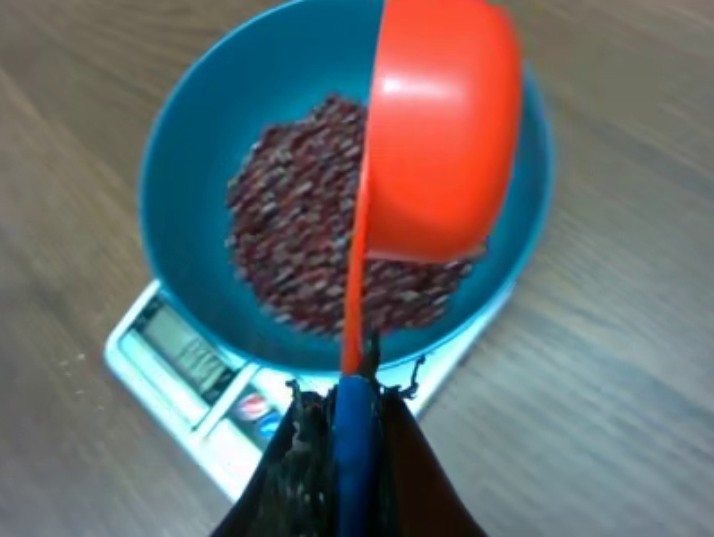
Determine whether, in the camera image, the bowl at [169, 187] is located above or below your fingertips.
above
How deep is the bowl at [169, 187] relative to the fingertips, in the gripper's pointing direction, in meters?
0.166 meters
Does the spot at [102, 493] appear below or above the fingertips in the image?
below
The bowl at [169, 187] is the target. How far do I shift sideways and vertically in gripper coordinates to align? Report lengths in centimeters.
left by 8.8 centimeters and down by 2.6 centimeters
